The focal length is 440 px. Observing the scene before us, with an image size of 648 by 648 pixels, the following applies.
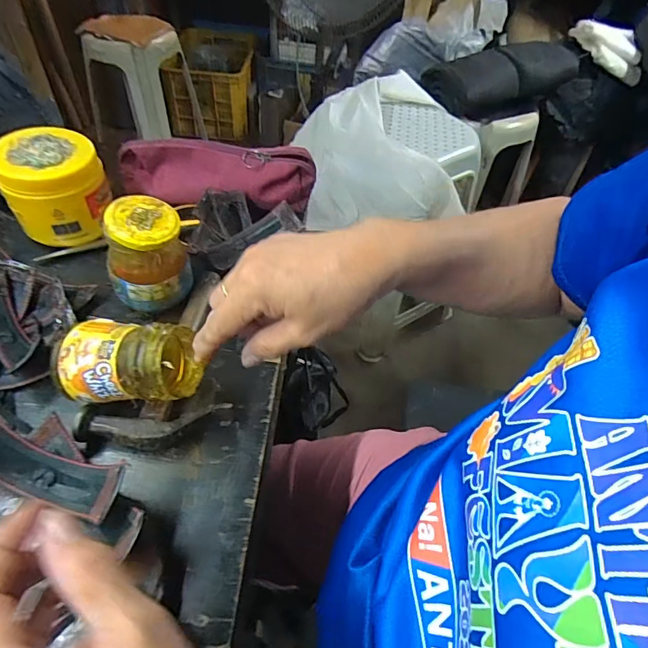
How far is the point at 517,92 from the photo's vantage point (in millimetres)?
1129

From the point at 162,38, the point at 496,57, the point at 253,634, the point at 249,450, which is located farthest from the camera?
the point at 162,38

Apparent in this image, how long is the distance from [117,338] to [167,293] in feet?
0.303

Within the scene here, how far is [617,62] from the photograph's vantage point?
124.0cm

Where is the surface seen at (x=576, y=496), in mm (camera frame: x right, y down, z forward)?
(100, 68, 176)

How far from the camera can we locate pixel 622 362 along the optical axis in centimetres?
18.2

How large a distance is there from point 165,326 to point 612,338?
0.276 metres

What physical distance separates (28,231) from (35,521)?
383mm

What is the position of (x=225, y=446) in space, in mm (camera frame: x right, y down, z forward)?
(-79, 98, 355)

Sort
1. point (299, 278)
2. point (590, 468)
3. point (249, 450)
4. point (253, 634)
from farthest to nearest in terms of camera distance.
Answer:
1. point (253, 634)
2. point (249, 450)
3. point (299, 278)
4. point (590, 468)

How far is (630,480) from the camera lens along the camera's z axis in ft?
0.533

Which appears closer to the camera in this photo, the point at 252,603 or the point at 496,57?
the point at 252,603

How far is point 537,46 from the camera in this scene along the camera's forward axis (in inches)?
43.84

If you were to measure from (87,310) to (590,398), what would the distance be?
16.40 inches

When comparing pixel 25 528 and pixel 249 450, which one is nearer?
pixel 25 528

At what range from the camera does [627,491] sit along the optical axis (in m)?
0.161

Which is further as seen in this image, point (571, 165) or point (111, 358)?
point (571, 165)

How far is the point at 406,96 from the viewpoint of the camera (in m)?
1.085

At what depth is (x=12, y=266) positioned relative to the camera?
412 millimetres

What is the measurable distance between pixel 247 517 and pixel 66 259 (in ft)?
1.099

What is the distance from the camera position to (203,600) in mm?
287

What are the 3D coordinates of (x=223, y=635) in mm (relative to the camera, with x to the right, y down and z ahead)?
(-62, 194, 276)

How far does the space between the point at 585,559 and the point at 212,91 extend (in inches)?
83.86
